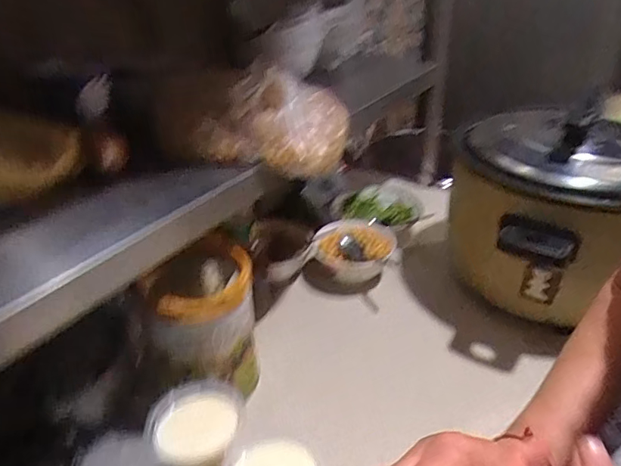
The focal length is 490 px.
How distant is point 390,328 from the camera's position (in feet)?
2.494

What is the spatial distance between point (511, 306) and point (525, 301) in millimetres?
27

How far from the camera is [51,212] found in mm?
538

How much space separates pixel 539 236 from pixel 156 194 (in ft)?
1.546

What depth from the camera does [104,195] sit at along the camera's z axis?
551 mm

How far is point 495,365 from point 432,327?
10.6 centimetres

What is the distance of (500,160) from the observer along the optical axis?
731 millimetres

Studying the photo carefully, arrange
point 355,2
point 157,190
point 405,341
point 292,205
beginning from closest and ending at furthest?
point 157,190 → point 405,341 → point 292,205 → point 355,2

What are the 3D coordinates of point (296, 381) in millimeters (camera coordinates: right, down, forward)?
(-21, 226, 742)

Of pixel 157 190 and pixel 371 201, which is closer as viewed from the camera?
pixel 157 190

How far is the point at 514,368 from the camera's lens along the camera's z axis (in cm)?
66.8

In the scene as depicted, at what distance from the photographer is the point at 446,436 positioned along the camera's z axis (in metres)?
0.287

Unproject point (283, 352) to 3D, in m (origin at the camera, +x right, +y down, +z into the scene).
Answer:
(-0.042, 0.186, 0.766)

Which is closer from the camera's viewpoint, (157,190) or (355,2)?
(157,190)

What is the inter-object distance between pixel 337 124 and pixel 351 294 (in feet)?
0.958

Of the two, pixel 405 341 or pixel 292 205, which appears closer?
pixel 405 341

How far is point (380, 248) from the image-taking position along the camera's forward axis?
32.92 inches

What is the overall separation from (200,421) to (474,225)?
17.24 inches

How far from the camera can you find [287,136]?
0.574m

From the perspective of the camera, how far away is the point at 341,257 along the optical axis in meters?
0.822

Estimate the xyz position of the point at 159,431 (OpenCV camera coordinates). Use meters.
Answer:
(-0.144, 0.191, 0.478)

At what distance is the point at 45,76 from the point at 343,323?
0.528 metres

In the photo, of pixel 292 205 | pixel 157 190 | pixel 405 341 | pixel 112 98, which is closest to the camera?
pixel 157 190
